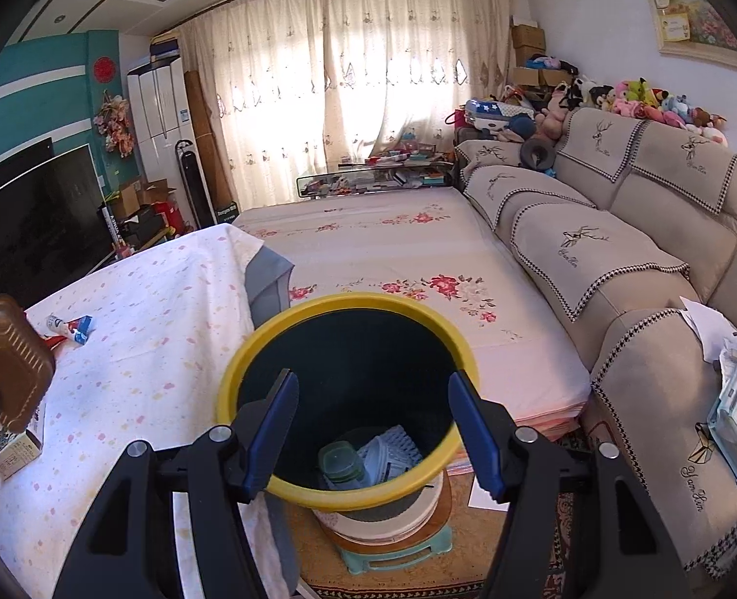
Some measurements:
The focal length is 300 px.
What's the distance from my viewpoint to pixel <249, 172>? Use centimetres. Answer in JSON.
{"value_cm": 249.4}
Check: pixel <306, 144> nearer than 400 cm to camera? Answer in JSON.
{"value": true}
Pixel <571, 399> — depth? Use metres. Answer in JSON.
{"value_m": 0.649}
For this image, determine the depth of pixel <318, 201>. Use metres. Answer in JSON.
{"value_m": 2.278}
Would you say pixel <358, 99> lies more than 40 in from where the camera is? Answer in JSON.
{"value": true}
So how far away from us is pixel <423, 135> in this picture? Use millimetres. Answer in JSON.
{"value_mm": 2360}
